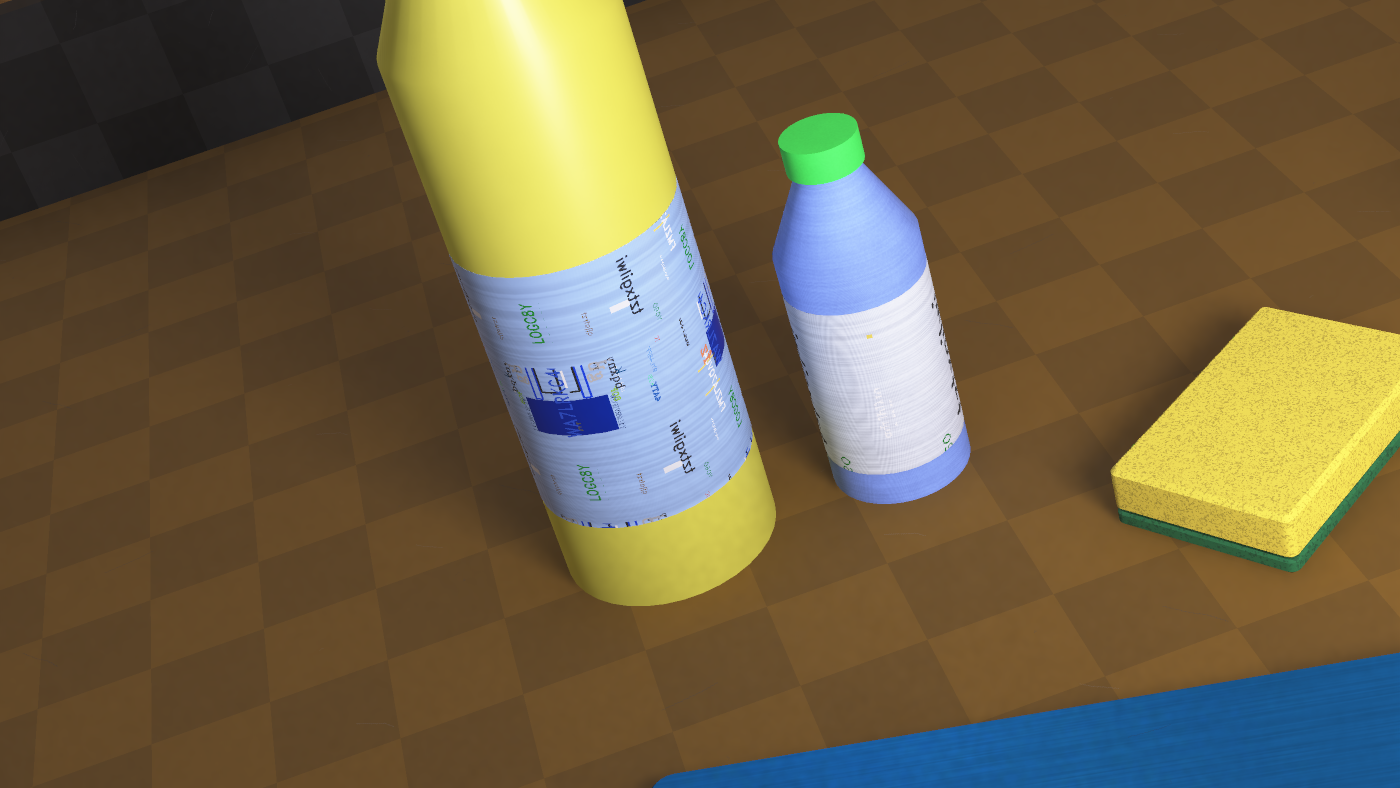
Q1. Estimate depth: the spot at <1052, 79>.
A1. 1.095 meters.

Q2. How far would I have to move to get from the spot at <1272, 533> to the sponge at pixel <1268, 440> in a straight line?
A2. 0.044 meters.

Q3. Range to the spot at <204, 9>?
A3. 1.258 meters.

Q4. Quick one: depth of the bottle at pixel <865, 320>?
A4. 0.791 meters.

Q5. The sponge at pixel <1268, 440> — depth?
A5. 0.771 meters.

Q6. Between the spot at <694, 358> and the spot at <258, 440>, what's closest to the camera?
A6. The spot at <694, 358>.

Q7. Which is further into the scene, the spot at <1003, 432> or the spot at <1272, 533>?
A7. The spot at <1003, 432>.

